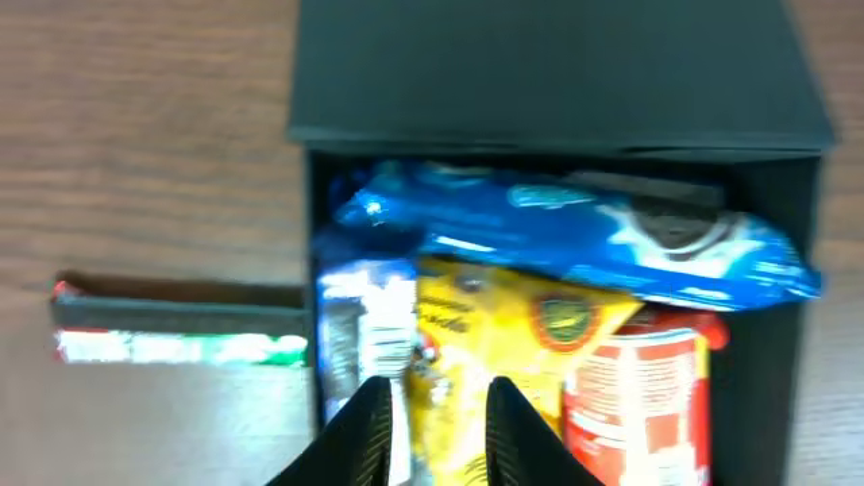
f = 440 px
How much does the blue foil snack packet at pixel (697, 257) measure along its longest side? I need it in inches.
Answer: Around 7.0 inches
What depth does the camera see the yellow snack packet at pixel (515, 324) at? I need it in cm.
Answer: Around 15.6 centimetres
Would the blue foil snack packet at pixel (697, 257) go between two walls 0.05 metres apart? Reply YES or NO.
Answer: YES
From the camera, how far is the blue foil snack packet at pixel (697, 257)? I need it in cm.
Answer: Around 16.2 centimetres
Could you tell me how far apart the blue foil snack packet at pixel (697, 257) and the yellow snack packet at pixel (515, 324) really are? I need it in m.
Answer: Around 0.073 metres
